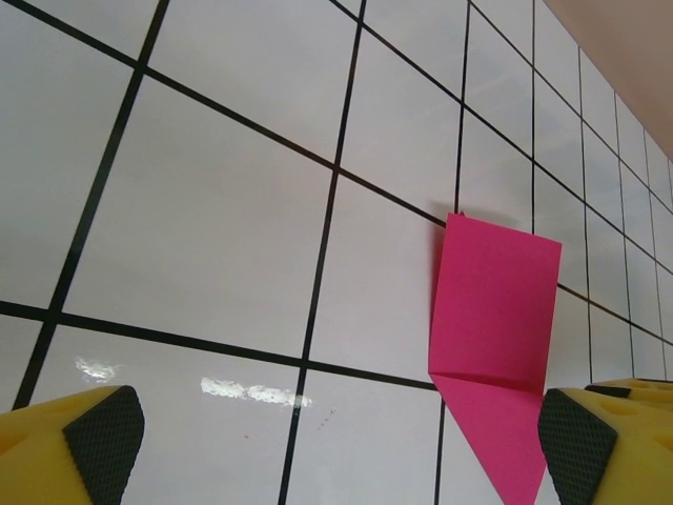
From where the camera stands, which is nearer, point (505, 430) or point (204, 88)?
point (204, 88)

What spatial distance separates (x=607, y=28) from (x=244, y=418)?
0.570m

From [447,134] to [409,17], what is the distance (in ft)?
0.270

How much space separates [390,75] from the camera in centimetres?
25.8

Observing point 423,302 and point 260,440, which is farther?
point 423,302

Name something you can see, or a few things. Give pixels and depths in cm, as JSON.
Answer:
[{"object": "pink paper", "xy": [492, 305], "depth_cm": 26.0}]

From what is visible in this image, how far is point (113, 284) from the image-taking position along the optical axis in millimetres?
146

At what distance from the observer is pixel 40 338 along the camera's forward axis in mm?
131

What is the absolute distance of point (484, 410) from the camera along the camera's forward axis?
0.827 ft

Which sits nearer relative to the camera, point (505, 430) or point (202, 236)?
point (202, 236)

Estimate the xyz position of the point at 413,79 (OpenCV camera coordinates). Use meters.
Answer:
(0.052, -0.115, 0.271)

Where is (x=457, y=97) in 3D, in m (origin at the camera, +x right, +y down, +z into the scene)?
(0.089, -0.114, 0.300)

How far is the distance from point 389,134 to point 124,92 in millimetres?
145

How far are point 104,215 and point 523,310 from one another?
24.2cm

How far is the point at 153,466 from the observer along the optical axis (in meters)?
0.145

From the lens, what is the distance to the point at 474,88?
12.43 inches

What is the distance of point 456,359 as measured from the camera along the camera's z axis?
24.8 cm

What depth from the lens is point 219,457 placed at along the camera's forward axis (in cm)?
15.9
